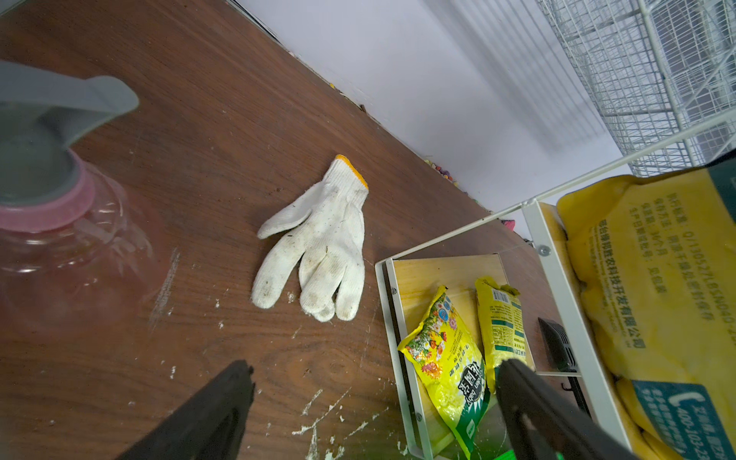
Q1. Tell me how far into the scene the surface at (592, 312) sits, measured from the camera. I need it in centimetres.
A1. 17.2

Q2. Under 42 cm from the camera, the surface at (221, 106)?
A2. Yes.

Q3. Where along the depth axis is the shelf near (434, 270), counting from the camera (centimetres)?
A3. 36.7

Q4. What depth would a depth sensor at the camera report for the surface at (345, 414) (centimetres)?
A4. 26.0

Q5. If I'm looking through this camera, how far away is the surface at (487, 350) (centimetres)?
A5. 35.6

Q6. How far is the surface at (329, 360) from where the picture was taken (centimetres)?
A6. 26.8

Q7. How far is the surface at (661, 194) from where the picture was taken (centimetres)?
A7. 15.3

Q8. What is the Euclidean distance between the surface at (221, 106) and the shelf near (434, 270) (centimetres)?
A8. 32.5

